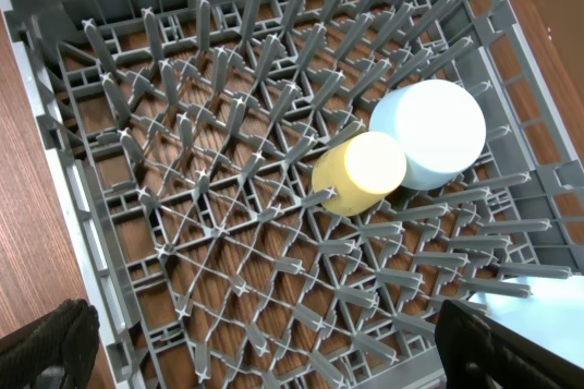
How far must the arm move sideways so the gripper is aligned with the yellow cup seen at [362, 166]? Round it. Answer in a sentence.

Taken left-right from the claw, the yellow cup seen at [362, 166] is located 3 inches right.

How far forward along the tool axis does the yellow cup seen at [362, 166] sit relative to the gripper's fingertips? Round it. Answer in a sentence.

Along where the gripper points, the separation between its tips and the yellow cup seen at [362, 166] is 9 inches.

